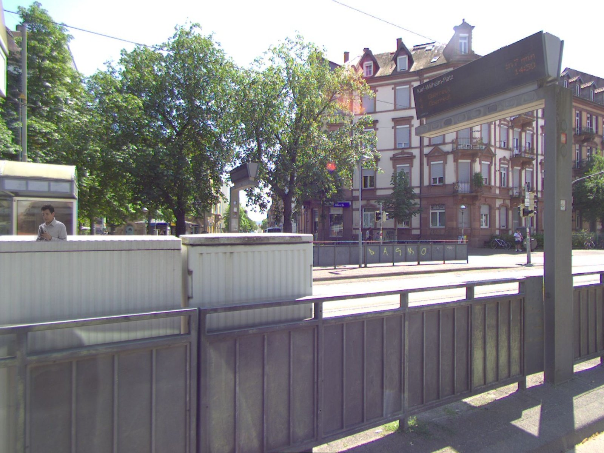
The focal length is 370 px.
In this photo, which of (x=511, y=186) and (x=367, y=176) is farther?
(x=367, y=176)

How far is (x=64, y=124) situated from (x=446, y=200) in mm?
28484

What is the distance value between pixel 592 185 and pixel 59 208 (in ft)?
140

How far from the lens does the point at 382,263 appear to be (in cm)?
1477

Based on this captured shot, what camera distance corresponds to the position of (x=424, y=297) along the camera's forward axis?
26.6ft

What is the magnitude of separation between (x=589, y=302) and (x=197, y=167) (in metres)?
18.3

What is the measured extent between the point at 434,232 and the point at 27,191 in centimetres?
3055

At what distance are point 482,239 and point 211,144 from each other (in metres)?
25.1

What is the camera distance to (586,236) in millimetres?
33729

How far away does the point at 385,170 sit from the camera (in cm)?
3577

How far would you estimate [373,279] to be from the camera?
1137cm

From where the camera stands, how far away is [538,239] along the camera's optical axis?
3463mm

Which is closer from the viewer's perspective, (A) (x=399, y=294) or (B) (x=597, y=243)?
(A) (x=399, y=294)

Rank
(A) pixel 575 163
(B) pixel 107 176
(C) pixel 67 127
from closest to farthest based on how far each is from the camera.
(C) pixel 67 127, (B) pixel 107 176, (A) pixel 575 163

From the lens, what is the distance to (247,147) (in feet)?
67.1

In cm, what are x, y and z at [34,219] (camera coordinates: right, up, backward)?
(-667, 18, -945)

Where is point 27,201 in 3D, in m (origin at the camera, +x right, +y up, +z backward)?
(-6.83, 0.61, -9.45)

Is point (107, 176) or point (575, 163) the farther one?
point (575, 163)

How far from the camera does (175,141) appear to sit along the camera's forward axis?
63.5 feet

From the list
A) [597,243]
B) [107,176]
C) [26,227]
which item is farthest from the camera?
[597,243]

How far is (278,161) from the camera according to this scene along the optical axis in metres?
21.2

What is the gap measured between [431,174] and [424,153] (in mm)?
1943

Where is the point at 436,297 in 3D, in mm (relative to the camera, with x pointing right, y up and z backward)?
(3002, -1520, -8177)
